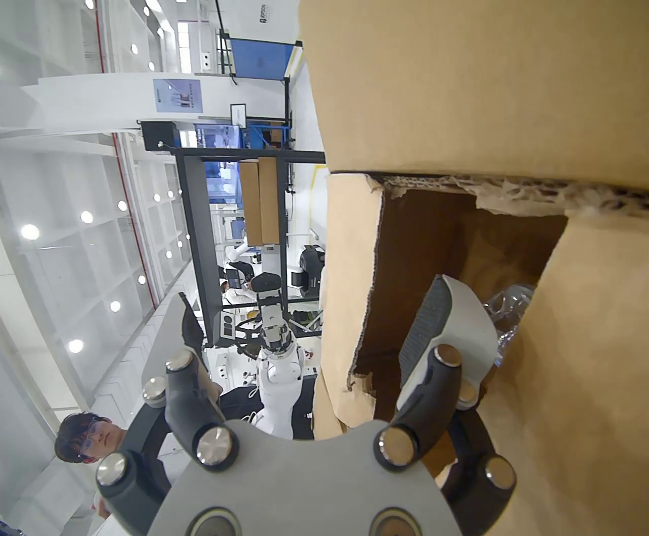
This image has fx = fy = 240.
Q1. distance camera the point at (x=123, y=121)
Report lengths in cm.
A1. 305.6 cm from the camera.

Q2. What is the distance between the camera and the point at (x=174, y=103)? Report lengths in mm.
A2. It's roughly 3057 mm from the lens.

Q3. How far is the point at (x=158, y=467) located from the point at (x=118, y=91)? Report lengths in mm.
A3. Looks like 4468 mm.

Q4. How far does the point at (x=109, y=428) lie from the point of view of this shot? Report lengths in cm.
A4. I'd estimate 111.0 cm.

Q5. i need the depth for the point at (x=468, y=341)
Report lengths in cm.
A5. It's 7.9 cm away.

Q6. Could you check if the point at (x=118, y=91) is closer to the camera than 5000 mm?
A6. Yep

